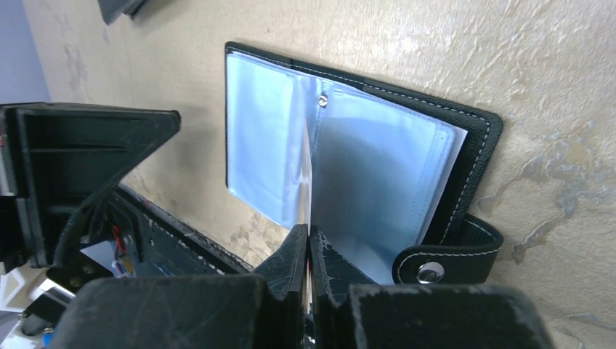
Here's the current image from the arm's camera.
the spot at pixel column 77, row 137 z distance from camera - 19.0 centimeters
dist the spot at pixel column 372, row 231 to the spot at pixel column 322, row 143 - 5.1 centimeters
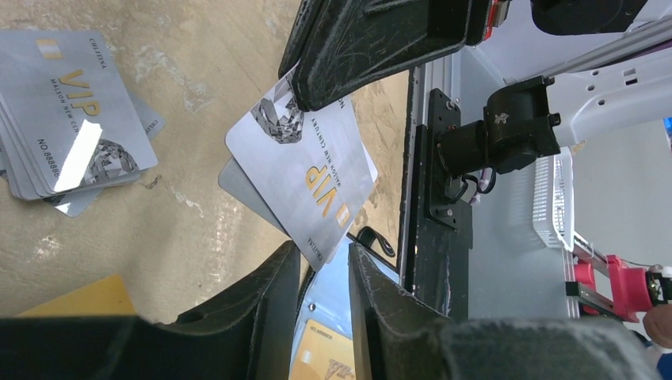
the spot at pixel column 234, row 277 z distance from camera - 25.1 centimeters
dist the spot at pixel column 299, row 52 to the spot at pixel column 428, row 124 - 38.6 centimeters
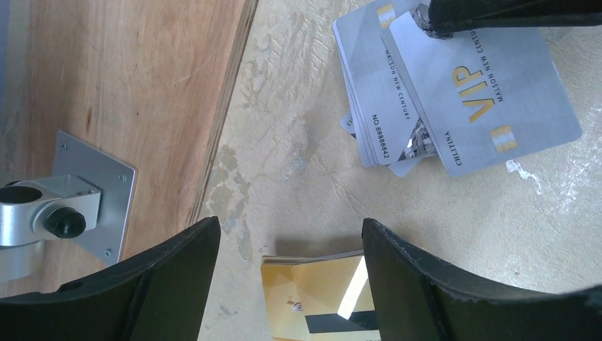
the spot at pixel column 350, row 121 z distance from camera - 19.7 centimeters
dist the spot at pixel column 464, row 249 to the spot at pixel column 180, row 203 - 20.5 centimeters
